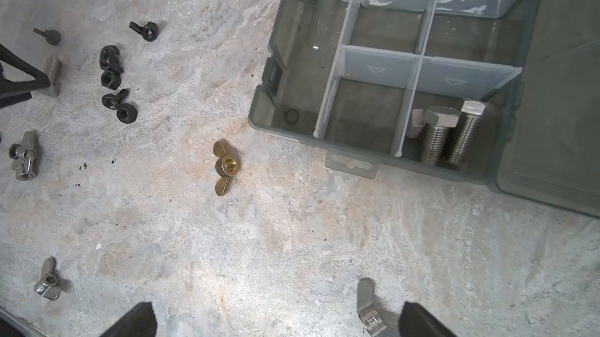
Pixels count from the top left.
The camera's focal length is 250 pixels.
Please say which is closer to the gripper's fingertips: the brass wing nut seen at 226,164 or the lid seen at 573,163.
The brass wing nut.

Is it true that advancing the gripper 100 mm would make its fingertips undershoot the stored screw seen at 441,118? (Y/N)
Y.

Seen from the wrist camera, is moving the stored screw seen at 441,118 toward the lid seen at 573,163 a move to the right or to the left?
Right.

